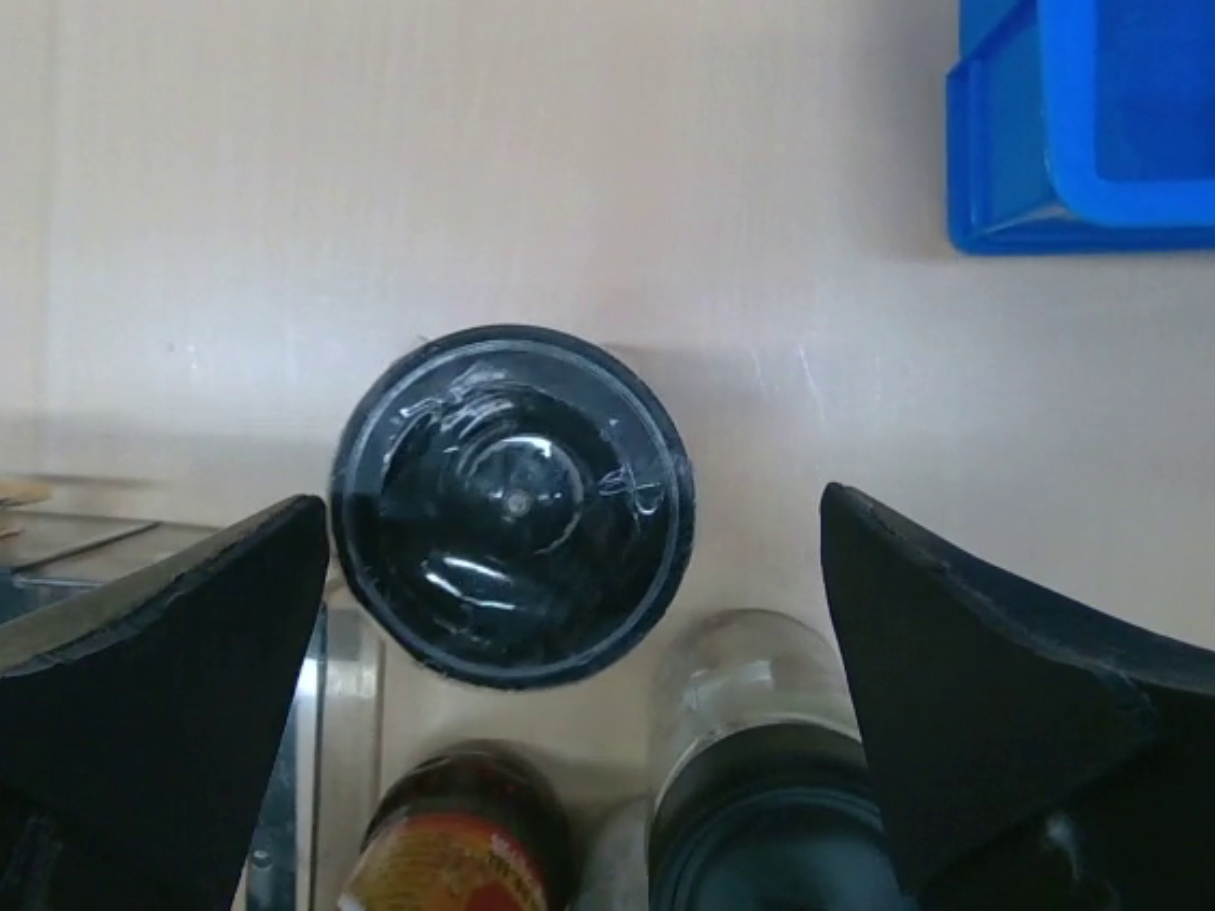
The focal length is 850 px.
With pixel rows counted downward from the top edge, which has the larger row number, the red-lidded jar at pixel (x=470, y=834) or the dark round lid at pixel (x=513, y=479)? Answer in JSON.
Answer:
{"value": "the red-lidded jar"}
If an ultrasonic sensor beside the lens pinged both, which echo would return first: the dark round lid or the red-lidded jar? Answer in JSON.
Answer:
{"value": "the dark round lid"}
